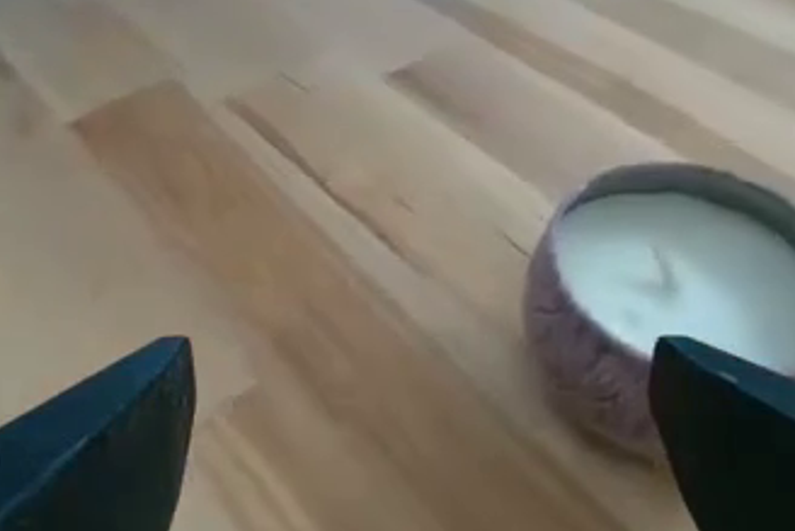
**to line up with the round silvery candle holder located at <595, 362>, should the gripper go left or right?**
Right

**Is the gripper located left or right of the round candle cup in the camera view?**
Left

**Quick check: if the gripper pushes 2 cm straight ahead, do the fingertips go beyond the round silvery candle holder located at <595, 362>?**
No

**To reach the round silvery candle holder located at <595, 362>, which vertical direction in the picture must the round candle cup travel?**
Down

